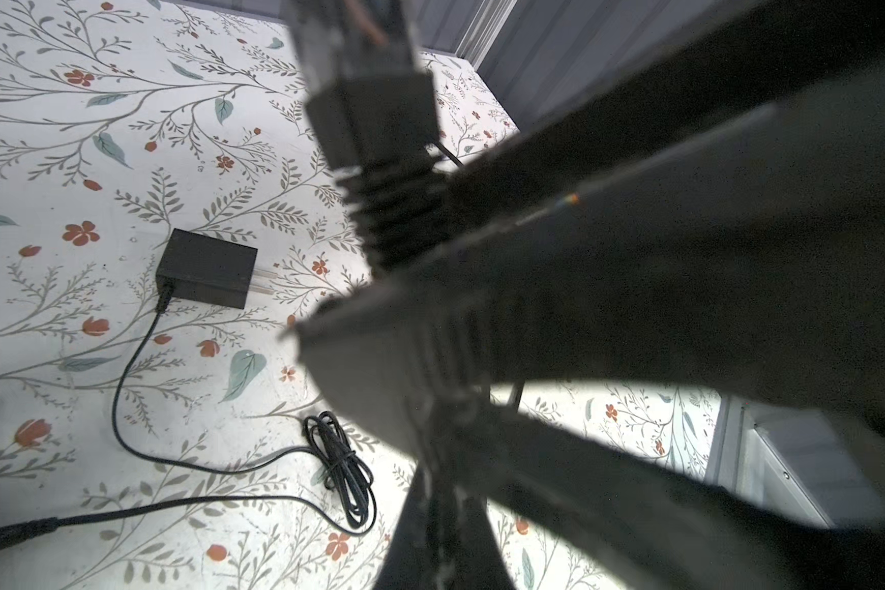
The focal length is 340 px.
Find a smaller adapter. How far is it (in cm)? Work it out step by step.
Location: (205, 266)
Edges: (197, 301), (212, 238)
Span in pixels = sqrt((212 - 197)**2 + (301 - 238)**2) = 65 px
Real span ~ 3.9 cm
Distance from the camera = focal length * real span / span in pixels = 340 * 3.9 / 65 = 20.4 cm
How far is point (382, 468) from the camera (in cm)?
23.8
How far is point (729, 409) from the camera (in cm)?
53.3
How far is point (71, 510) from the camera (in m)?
0.158
